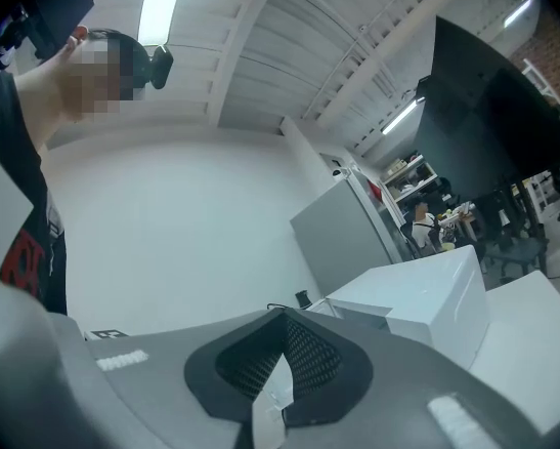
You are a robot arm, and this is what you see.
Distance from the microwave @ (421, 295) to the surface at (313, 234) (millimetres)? 781 mm
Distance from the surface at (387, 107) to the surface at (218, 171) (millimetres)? 3372 mm
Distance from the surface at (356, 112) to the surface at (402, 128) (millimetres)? 1398 mm
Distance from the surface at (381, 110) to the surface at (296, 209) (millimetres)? 2952 mm
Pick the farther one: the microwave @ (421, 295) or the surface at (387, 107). the surface at (387, 107)
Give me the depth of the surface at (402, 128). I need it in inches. 101.0 in
